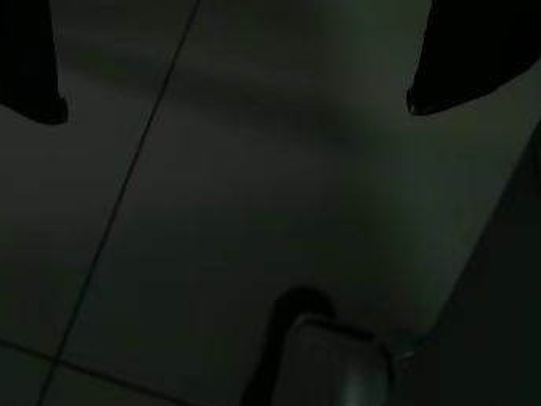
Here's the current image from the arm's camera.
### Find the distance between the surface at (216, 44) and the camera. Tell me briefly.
The depth of the surface at (216, 44) is 67.7 centimetres.

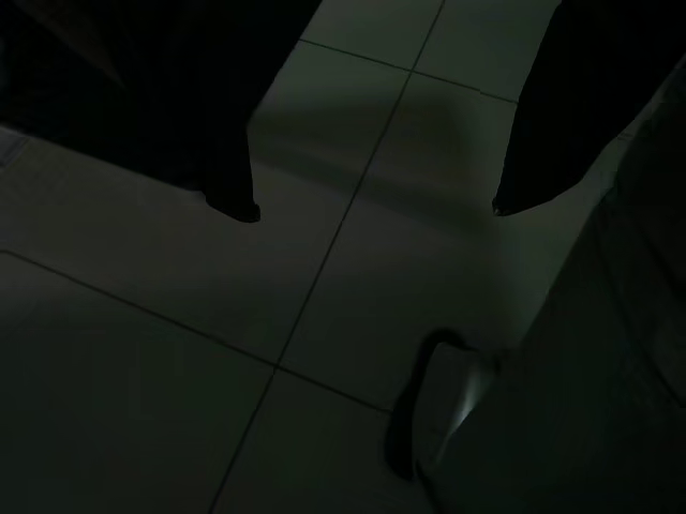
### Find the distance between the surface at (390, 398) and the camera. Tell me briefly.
The depth of the surface at (390, 398) is 55.3 centimetres.

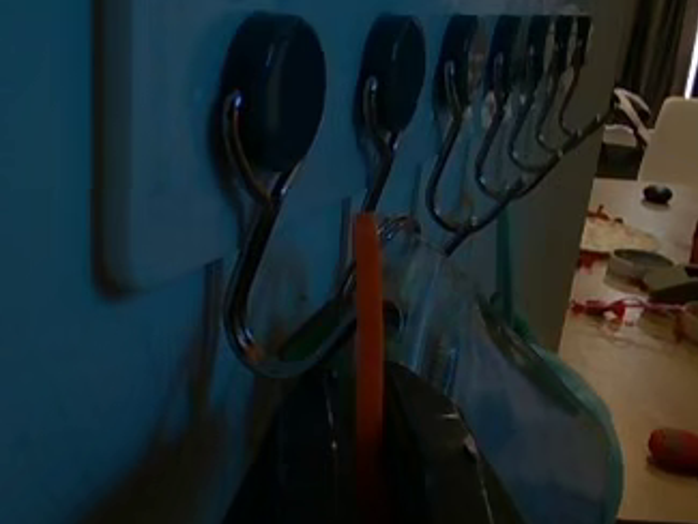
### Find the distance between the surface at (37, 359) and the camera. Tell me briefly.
The depth of the surface at (37, 359) is 7.8 centimetres.

